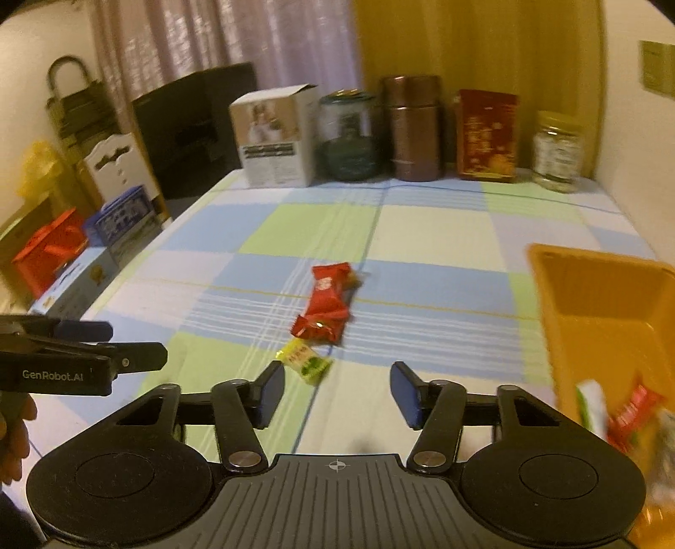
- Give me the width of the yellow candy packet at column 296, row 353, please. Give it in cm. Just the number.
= 2
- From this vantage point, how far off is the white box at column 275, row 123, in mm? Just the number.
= 493
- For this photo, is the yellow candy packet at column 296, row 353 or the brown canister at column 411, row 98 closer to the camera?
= yellow candy packet
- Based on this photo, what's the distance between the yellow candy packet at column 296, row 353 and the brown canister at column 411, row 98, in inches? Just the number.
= 17
